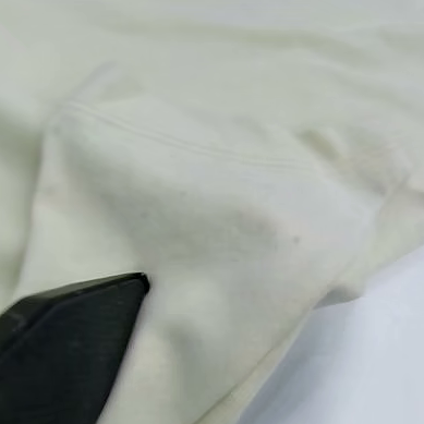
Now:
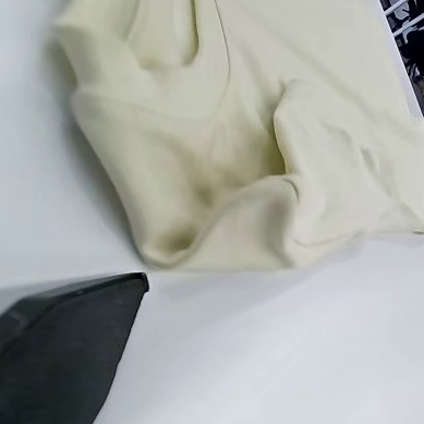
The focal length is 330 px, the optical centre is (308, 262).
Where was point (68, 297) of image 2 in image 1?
on the gripper
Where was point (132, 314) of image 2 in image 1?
on the gripper
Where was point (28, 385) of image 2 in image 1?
on the gripper
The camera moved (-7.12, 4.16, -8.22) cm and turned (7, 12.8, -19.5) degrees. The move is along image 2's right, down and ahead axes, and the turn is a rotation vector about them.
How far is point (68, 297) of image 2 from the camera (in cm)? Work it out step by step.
Match in image 1: it moves with the camera, so can't triangulate
Depth ≈ 6.4 cm
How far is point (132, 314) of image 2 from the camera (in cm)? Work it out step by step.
Match in image 1: it moves with the camera, so can't triangulate
Depth ≈ 8.5 cm
